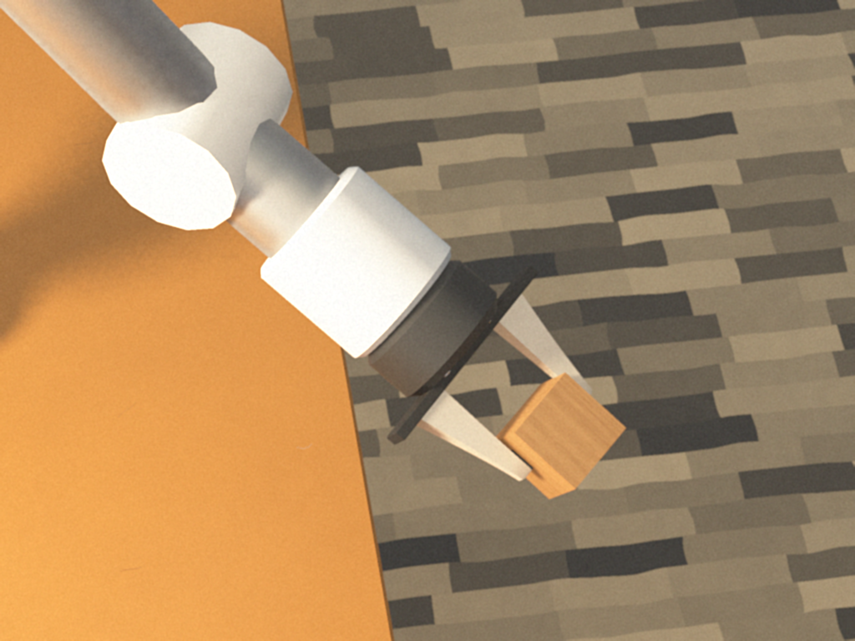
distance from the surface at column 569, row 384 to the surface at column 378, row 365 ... 0.3 ft.
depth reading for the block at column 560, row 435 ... 5.2 ft.
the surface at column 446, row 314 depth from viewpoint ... 5.1 ft.
